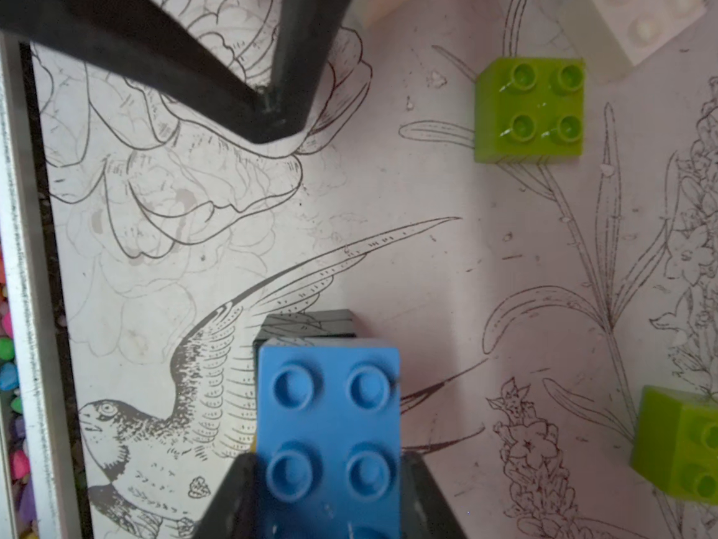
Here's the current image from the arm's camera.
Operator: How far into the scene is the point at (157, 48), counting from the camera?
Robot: 71mm
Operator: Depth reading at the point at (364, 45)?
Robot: 159mm
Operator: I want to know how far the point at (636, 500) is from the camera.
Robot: 183mm
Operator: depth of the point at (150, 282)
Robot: 158mm
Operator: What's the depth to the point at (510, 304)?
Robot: 172mm
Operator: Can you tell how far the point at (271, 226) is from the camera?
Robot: 161mm
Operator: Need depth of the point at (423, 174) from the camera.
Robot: 165mm
